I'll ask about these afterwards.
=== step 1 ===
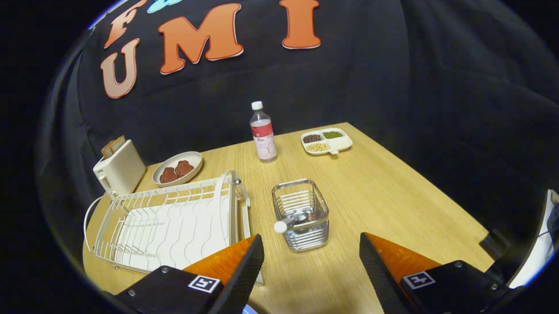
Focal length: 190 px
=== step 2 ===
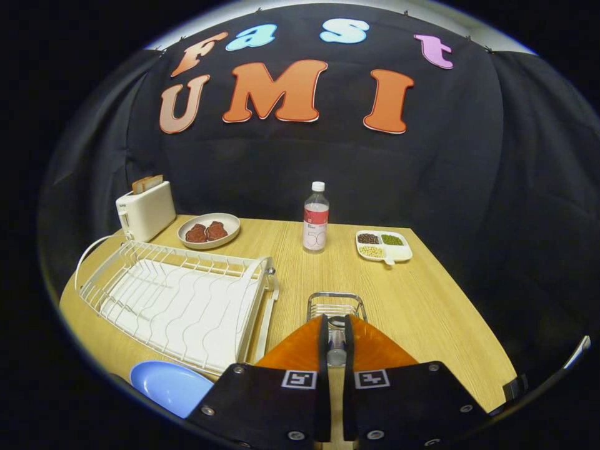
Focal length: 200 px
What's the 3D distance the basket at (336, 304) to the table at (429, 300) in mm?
194

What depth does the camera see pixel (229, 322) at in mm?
292

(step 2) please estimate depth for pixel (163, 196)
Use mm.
564

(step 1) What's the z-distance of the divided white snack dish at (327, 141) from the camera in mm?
573

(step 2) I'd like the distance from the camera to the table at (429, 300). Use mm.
324

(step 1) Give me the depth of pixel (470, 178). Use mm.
438

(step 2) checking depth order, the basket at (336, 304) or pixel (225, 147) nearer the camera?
basket at (336, 304)

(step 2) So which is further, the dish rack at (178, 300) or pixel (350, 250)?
pixel (350, 250)

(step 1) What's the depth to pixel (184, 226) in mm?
363

